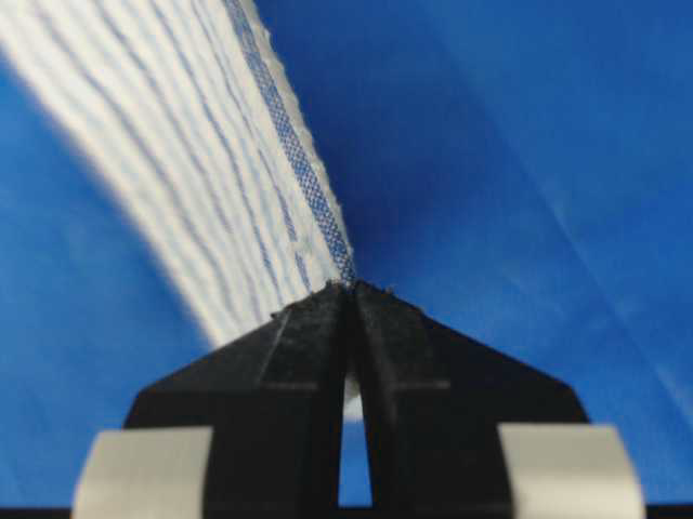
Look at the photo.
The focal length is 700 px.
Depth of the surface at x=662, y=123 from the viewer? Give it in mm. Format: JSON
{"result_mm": 304}
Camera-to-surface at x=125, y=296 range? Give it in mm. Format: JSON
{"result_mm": 304}
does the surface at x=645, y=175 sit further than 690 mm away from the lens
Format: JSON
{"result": false}
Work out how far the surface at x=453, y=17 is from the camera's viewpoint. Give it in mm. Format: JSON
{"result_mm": 312}
